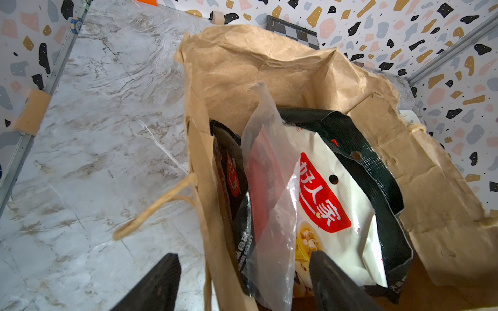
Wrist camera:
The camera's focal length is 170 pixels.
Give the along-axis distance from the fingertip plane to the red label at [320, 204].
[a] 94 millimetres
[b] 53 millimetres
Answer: [b] 53 millimetres
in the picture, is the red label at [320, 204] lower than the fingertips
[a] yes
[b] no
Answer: [b] no
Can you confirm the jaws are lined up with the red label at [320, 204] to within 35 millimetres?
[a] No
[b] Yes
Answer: [a] No
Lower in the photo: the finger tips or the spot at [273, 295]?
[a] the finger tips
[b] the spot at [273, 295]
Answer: [b] the spot at [273, 295]
